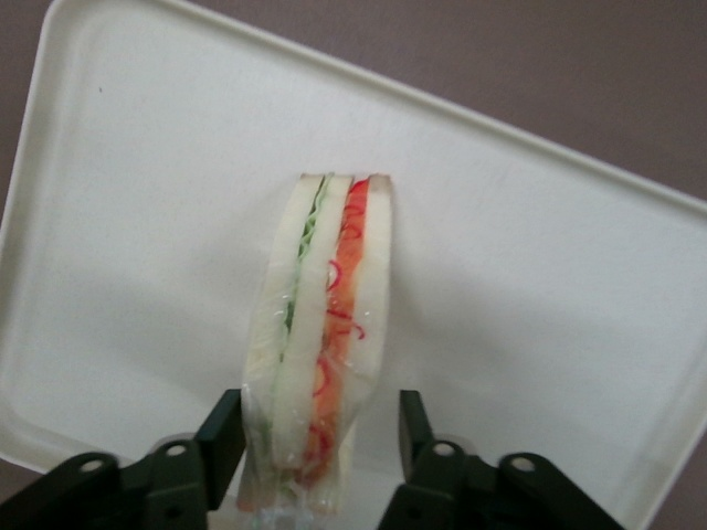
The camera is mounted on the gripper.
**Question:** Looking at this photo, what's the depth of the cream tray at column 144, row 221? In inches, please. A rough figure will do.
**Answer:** 9 in

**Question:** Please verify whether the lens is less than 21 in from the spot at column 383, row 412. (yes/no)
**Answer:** yes

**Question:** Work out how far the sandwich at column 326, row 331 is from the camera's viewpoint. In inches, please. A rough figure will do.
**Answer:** 6 in

